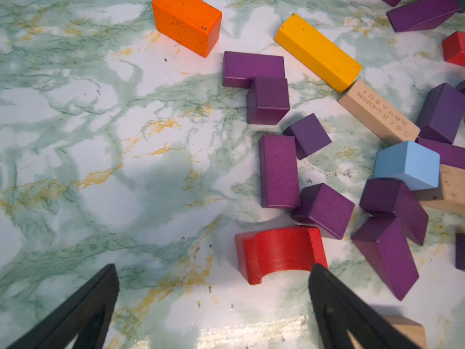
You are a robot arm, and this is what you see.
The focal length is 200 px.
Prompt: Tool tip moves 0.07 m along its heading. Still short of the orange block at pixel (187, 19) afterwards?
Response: yes

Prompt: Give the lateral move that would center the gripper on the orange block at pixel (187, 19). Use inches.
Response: 0.8 in to the left

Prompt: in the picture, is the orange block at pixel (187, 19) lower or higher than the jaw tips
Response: higher

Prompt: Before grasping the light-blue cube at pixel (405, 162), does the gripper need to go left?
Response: no

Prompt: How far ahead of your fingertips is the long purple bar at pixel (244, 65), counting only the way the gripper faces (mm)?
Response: approx. 145 mm

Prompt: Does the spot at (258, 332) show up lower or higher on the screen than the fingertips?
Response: lower

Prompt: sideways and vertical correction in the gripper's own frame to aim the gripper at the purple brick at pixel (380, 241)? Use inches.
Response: 5.1 in to the right, 1.2 in down

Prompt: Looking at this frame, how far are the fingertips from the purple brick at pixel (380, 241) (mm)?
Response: approx. 140 mm

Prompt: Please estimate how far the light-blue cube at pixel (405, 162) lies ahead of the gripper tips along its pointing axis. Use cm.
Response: approx. 8.4 cm

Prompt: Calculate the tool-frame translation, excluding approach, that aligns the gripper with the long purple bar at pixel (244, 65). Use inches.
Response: 1.3 in to the right, 3.2 in up

